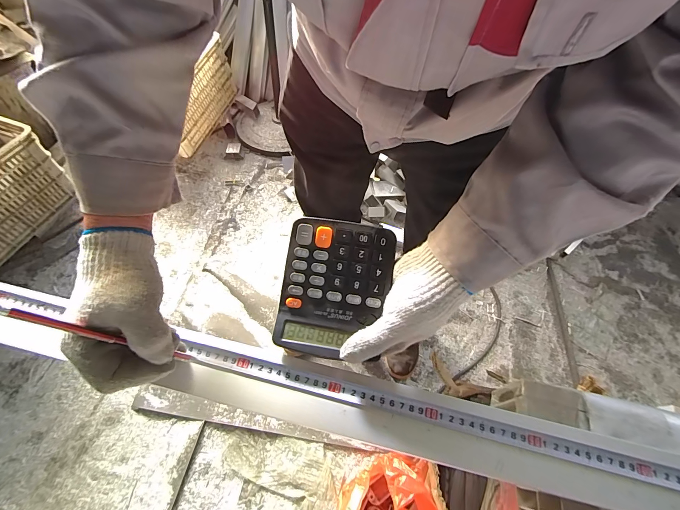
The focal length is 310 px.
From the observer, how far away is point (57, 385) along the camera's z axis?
0.89m

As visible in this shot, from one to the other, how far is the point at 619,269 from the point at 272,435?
1.42m

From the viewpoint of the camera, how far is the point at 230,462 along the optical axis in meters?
0.82

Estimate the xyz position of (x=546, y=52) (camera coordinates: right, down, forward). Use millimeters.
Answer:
(115, -113, 173)

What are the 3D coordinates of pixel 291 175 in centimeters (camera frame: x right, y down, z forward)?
(-21.6, -35.1, 136.9)

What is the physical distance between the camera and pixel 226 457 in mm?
820

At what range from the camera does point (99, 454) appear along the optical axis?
2.651 ft

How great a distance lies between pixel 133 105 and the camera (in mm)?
262

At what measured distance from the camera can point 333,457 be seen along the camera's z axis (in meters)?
0.83

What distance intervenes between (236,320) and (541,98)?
968mm

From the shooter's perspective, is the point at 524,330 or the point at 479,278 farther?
the point at 524,330

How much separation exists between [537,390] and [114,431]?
1022mm

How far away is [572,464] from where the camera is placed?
29.1 cm

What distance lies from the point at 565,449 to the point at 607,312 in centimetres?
107.7

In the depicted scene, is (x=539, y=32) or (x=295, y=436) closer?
(x=539, y=32)

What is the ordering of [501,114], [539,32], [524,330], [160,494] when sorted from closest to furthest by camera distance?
[539,32]
[501,114]
[160,494]
[524,330]

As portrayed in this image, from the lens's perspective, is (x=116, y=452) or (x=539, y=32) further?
(x=116, y=452)

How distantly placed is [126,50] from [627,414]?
24.56 inches

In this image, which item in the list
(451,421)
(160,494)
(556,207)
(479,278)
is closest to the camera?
(556,207)

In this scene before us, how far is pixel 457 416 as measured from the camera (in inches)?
12.28

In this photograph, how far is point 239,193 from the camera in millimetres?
1307

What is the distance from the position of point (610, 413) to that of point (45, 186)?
61.67 inches

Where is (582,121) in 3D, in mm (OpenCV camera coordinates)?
(184, -101, 235)
